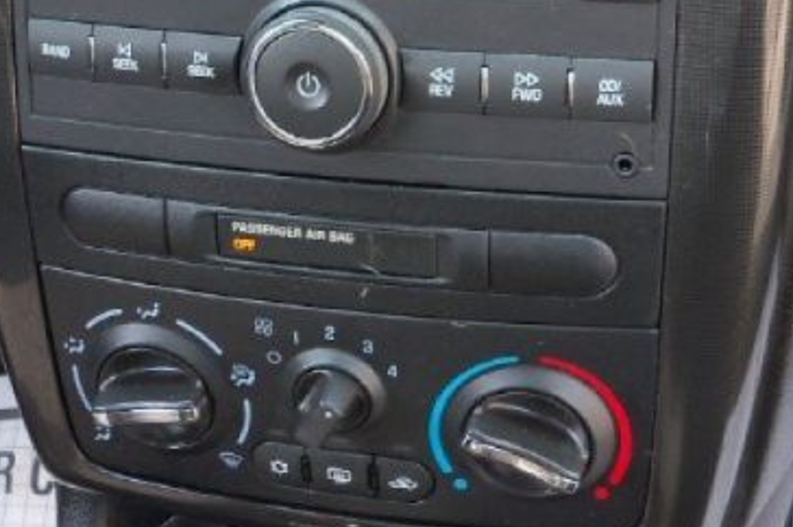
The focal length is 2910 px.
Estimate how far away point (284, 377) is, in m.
0.93
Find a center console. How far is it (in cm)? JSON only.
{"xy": [371, 112], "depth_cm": 86.1}
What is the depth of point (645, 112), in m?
0.86
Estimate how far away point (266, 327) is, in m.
0.92
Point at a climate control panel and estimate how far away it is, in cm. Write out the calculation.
Location: (358, 408)
Edge pixels: (62, 369), (650, 447)
Apparent size = √((650 − 62)² + (447 − 369)²) = 593 px
Real size ≈ 18.9 cm
Distance = focal length × real size / apparent size = 2910 × 18.9 / 593 = 92.7 cm
